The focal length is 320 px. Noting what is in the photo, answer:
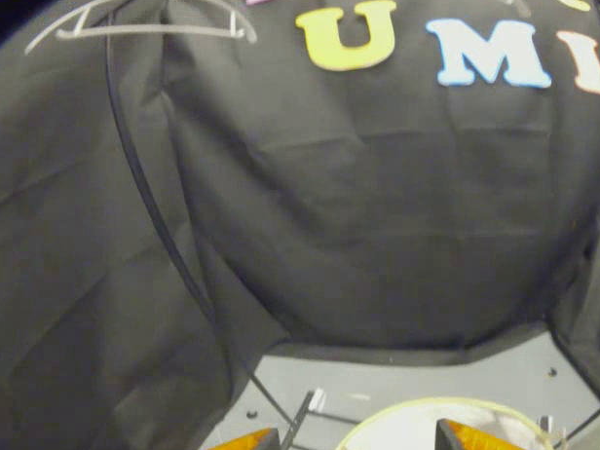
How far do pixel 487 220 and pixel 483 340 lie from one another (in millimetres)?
633

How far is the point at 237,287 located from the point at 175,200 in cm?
46.7

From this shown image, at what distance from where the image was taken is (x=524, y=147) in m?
0.74

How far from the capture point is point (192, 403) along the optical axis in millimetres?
976

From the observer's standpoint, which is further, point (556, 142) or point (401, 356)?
point (401, 356)

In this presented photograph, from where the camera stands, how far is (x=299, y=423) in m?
0.92

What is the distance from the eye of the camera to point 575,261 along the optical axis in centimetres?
88.9

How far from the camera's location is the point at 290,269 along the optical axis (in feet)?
3.73

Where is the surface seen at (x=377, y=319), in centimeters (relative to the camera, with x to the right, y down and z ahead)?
(29.9, 42.0, 113.6)

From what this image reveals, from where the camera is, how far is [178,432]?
2.944 ft

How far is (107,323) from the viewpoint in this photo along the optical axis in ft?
2.64

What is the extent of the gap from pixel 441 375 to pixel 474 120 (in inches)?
42.06

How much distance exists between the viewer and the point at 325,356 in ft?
4.05

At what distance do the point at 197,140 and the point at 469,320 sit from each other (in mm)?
1268

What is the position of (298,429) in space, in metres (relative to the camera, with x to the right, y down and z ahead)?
(-0.040, 0.828, 0.905)

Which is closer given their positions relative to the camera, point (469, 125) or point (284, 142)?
point (469, 125)

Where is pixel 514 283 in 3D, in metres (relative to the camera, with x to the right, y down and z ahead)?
(0.788, 0.220, 0.931)

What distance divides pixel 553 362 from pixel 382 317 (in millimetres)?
808

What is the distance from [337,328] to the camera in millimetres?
1203

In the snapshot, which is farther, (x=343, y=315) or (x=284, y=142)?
(x=343, y=315)

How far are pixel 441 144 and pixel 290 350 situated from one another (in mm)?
1150
